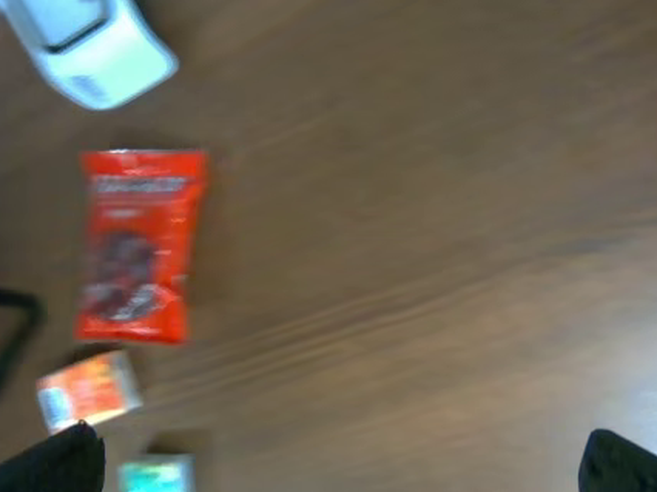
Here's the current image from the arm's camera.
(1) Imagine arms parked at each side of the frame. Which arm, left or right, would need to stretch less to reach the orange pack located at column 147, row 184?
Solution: Left
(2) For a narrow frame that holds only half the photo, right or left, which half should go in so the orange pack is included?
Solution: Left
